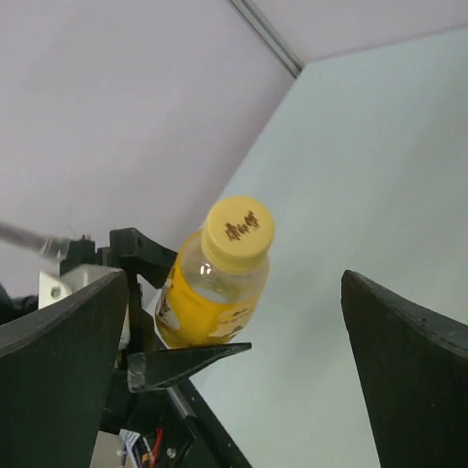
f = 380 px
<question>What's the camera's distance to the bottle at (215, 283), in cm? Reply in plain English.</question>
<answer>The bottle at (215, 283) lies at roughly 19.7 cm from the camera.</answer>
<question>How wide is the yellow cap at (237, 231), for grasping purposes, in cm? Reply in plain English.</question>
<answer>To grasp the yellow cap at (237, 231), the gripper must open about 2.9 cm.</answer>
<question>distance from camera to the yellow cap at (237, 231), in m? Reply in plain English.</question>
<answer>The range from the camera to the yellow cap at (237, 231) is 0.164 m.</answer>
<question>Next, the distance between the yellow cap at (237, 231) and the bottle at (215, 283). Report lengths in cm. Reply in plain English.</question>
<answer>Taking depth into account, the yellow cap at (237, 231) and the bottle at (215, 283) are 4.4 cm apart.</answer>
